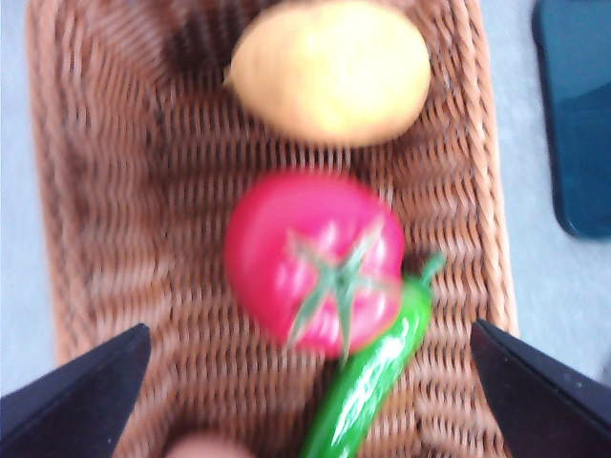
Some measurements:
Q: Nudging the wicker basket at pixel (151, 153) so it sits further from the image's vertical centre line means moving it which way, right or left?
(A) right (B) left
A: B
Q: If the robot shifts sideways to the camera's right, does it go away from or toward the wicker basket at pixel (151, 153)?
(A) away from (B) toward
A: A
